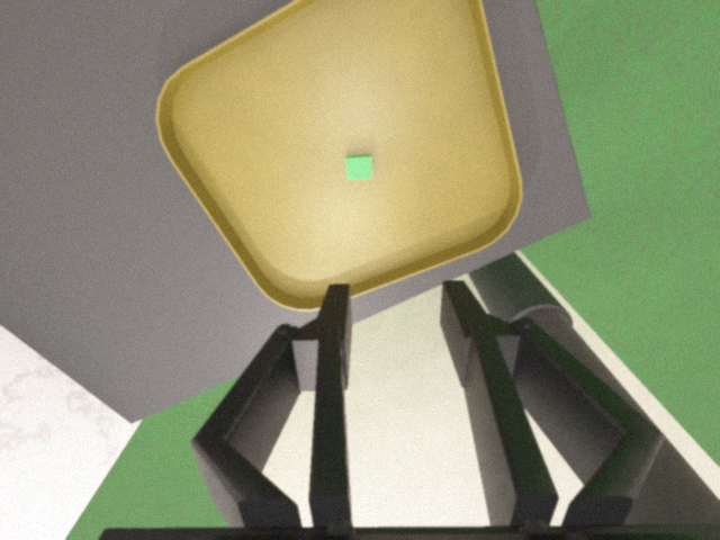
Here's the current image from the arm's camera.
For the point at (x=718, y=386) and the block at (x=359, y=167), how much farther from the camera is the first?
approximately 1145 mm

Need depth of the tray at (x=332, y=105) from the camera.
approximately 347 mm

does the camera sit more than 900 mm from the point at (x=97, y=465)
no

Tell me the distance from the camera to the point at (x=646, y=104).
approximately 979 mm

How long would a straight line from the block at (x=359, y=167) to the point at (x=386, y=196) be?
approximately 48 mm

